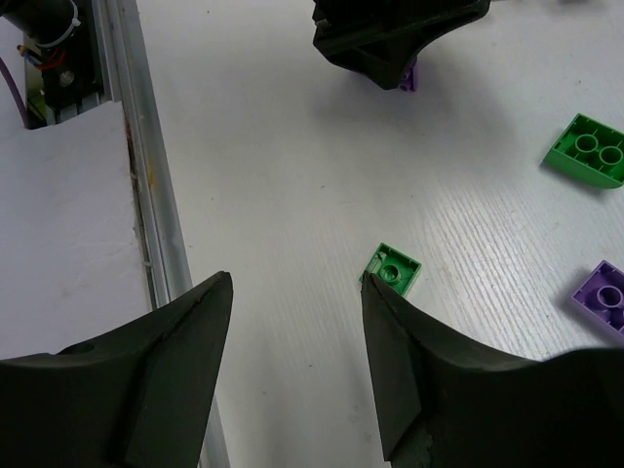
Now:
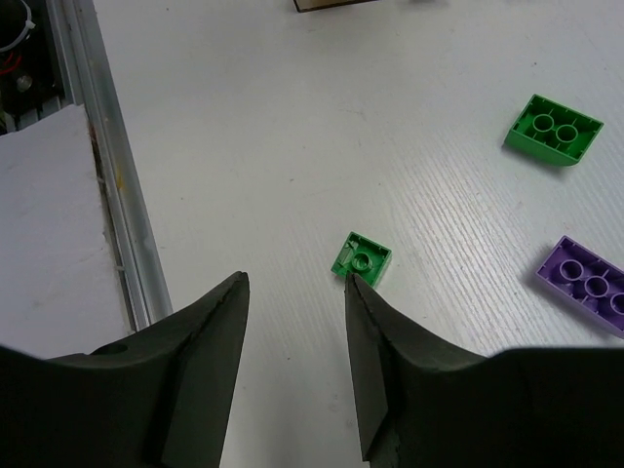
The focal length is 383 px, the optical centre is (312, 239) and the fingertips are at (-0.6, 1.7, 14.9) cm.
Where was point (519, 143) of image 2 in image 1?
[559, 163]
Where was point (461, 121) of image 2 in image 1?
[499, 137]
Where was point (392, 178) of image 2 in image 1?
[425, 192]
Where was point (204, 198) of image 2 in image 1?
[234, 199]
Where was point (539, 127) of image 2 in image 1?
[582, 147]
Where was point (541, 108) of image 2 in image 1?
[585, 128]
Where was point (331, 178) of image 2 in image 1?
[362, 188]
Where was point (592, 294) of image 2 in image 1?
out of view
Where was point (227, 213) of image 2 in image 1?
[256, 215]
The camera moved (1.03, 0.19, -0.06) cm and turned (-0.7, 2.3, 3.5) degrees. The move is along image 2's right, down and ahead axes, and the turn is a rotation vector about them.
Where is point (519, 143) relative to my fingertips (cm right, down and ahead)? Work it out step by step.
Match in image 1: (559, 163)
Lens distortion: small, but the point shifts too little to triangulate reliably
Depth by eye ≈ 26.9 cm
Right of the camera ≈ 14.7 cm
Down from the camera ≈ -6.8 cm
From the fingertips = (right, down, depth) − fingertips = (14.7, -6.8, 26.9) − (-0.6, 1.7, 14.9) = (15.3, -8.5, 12.0) cm
If I closed now, would that point be between the fingertips? no
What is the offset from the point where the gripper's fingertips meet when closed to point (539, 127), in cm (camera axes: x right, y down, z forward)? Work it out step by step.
Match in image 1: (582, 147)
Lens distortion: small, but the point shifts too little to triangulate reliably
Depth by eye ≈ 26.7 cm
Right of the camera ≈ 16.1 cm
Down from the camera ≈ -8.0 cm
From the fingertips = (right, down, depth) − fingertips = (16.1, -8.0, 26.7) − (-0.6, 1.7, 14.9) = (16.7, -9.7, 11.8) cm
If I closed now, would that point be between the fingertips? no
